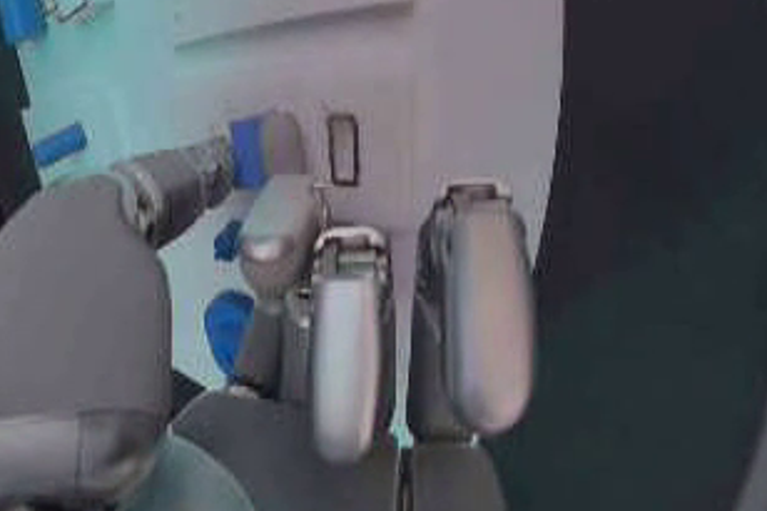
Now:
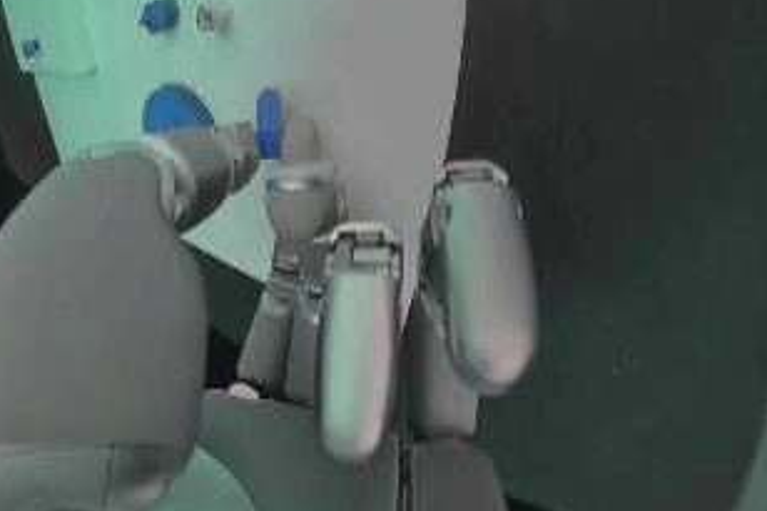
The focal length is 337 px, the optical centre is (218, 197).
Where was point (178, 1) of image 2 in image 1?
[249, 231]
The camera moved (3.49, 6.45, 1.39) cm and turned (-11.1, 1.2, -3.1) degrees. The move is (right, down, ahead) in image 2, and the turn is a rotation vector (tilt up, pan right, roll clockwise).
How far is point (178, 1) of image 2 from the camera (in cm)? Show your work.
Match in image 1: (249, 231)
Lens distortion: too large to triangulate
Depth ≈ 16.9 cm
